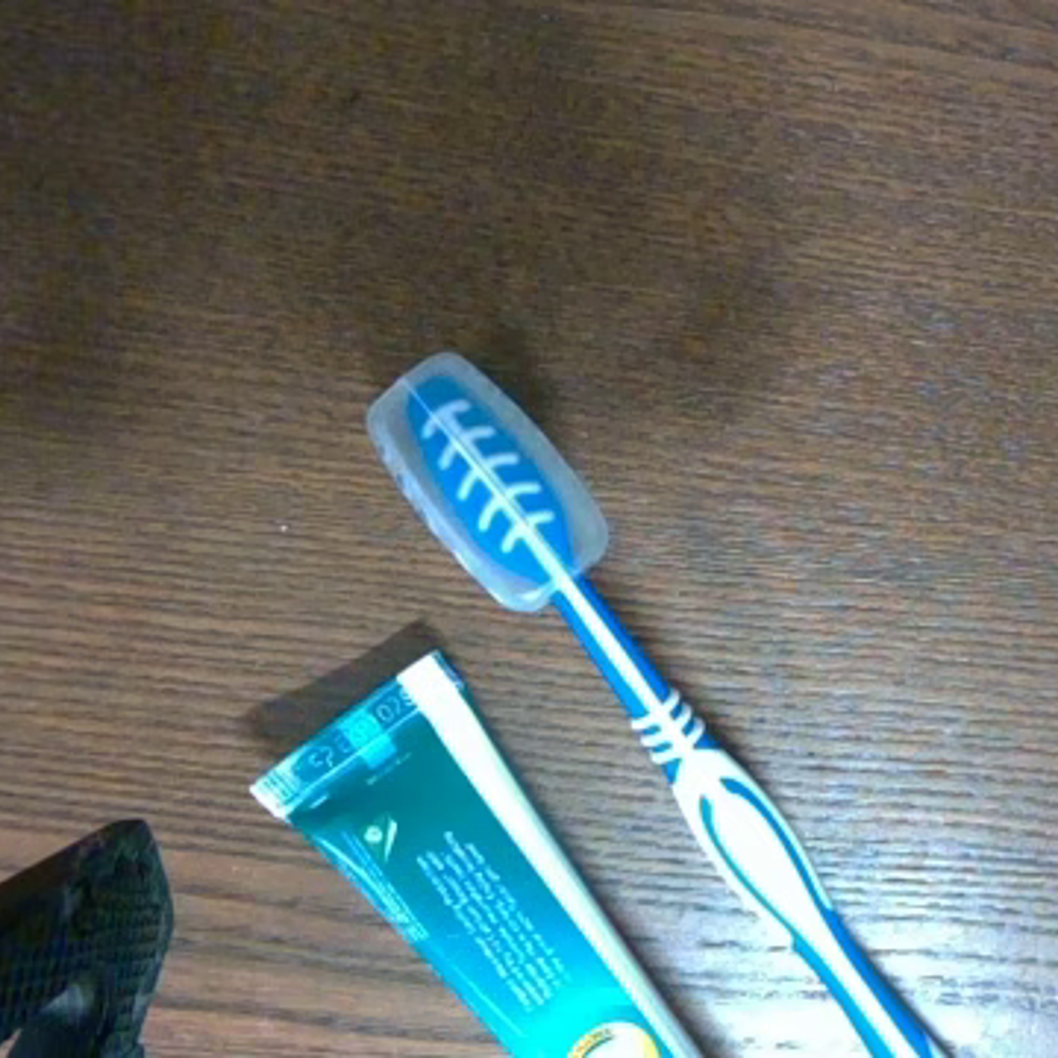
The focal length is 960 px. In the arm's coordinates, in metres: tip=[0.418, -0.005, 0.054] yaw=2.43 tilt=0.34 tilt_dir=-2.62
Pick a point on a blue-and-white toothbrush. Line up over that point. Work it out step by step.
Blue-and-white toothbrush: pixel (498, 495)
Spot straight below the gripper: (581, 699)
Error right in the image ≈ -0.012 m
Error up in the image ≈ 0.036 m
Image right, in the arm's axes = (cos(yaw), sin(yaw)) = (cos(2.43), sin(2.43)) = (-0.757, 0.653)
Image up, in the arm's axes = (-sin(yaw), cos(yaw)) = (-0.653, -0.757)
Move = error right × image right + error up × image up = -0.012 × (-0.757, 0.653) + 0.036 × (-0.653, -0.757) = (-0.014, -0.035) m
Goal = tip + move = (0.418, -0.005) + (-0.014, -0.035) = (0.404, -0.040) m
Length of the move = √((-0.014)² + (-0.035)²) = 0.038 m
Lined up before moving (within 0.02 m)? 0.038 ≥ 0.02, so no
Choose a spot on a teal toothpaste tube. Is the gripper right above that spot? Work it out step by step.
Teal toothpaste tube: pixel (401, 794)
Spot straight below the gripper: (581, 699)
Error right in the image ≈ -0.028 m
Error up in the image ≈ -0.011 m
Image right, in the arm's axes = (cos(yaw), sin(yaw)) = (cos(2.43), sin(2.43)) = (-0.757, 0.653)
Image up, in the arm's axes = (-sin(yaw), cos(yaw)) = (-0.653, -0.757)
Move = error right × image right + error up × image up = -0.028 × (-0.757, 0.653) + (-0.011) × (-0.653, -0.757) = (0.028, -0.010) m
Goal = tip + move = (0.418, -0.005) + (0.028, -0.010) = (0.446, -0.015) m
Length of the move = √(0.028² + (-0.010)²) = 0.030 m
Lined up (within 0.02 m)? 0.030 ≥ 0.02, so no
